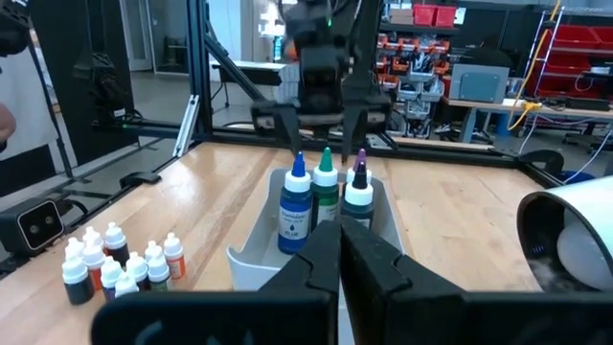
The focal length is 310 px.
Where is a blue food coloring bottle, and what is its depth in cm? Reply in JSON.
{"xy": [297, 195], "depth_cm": 32.6}
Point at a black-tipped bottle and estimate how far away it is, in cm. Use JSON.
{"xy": [358, 207], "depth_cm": 30.9}
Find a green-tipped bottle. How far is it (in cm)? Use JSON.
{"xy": [324, 186], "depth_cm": 35.1}
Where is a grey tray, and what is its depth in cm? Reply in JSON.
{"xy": [252, 271], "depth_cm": 21.9}
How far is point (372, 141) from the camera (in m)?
0.726
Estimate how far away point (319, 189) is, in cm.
35.2
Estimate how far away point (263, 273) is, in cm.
21.8
